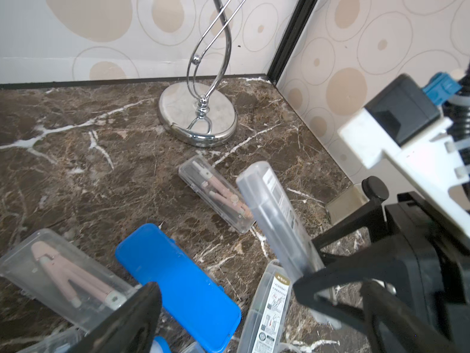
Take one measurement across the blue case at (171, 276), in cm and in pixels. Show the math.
Physical size ~ 15.6 cm
Edges: (130, 234), (231, 337)
Size in pixels = sqrt((231 - 130)**2 + (337 - 234)**2) = 144 px
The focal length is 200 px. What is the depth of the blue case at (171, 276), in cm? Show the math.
Distance from the camera = focal length * physical size / size in pixels = 200 * 15.6 / 144 = 21.7 cm
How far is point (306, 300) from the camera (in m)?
0.140
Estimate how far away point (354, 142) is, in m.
0.124
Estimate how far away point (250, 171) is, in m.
0.137
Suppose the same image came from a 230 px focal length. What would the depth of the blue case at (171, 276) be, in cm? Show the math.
Distance from the camera = focal length * physical size / size in pixels = 230 * 15.6 / 144 = 24.9 cm
